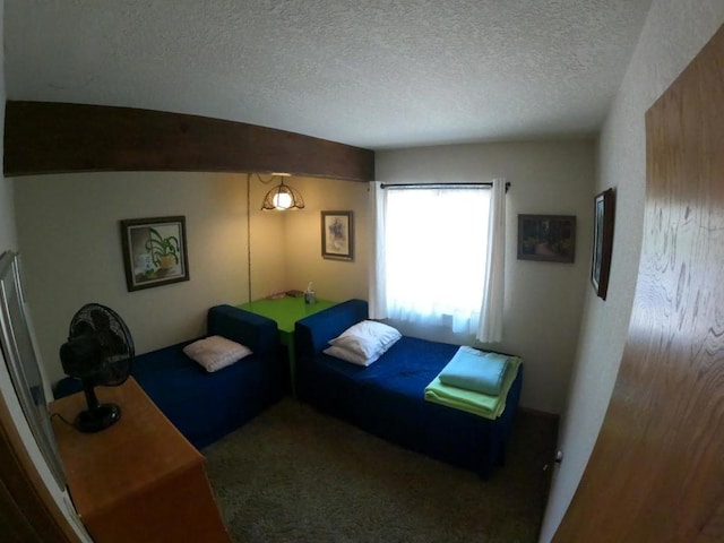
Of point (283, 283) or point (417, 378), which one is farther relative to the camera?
point (283, 283)

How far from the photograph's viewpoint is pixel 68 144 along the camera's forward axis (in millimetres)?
1364

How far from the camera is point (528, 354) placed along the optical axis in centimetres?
284

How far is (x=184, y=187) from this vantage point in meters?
3.18

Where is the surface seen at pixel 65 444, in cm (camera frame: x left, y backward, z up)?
(126, -139, -73)

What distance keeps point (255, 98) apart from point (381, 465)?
2433mm

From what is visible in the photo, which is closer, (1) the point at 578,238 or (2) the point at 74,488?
(2) the point at 74,488

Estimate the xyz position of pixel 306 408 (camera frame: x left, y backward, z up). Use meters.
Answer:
(0.52, -3.05, -1.28)

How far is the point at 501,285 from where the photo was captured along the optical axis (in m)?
2.73

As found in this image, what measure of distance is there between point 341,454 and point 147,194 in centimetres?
276

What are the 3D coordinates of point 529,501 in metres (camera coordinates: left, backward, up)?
(-1.06, -2.07, -1.45)

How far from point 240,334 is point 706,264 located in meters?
3.16

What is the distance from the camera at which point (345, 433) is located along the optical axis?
271cm

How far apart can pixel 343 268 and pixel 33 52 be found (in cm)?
299

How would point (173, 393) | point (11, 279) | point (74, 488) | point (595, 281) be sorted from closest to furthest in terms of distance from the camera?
point (11, 279), point (74, 488), point (595, 281), point (173, 393)

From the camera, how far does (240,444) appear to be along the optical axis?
8.60 feet

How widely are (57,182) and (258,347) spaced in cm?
198

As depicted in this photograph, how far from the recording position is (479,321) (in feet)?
9.51

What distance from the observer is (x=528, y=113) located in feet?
5.87

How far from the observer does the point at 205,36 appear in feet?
2.95

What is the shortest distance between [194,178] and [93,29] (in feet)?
8.51

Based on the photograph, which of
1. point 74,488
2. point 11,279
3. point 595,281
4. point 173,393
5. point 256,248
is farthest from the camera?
point 256,248
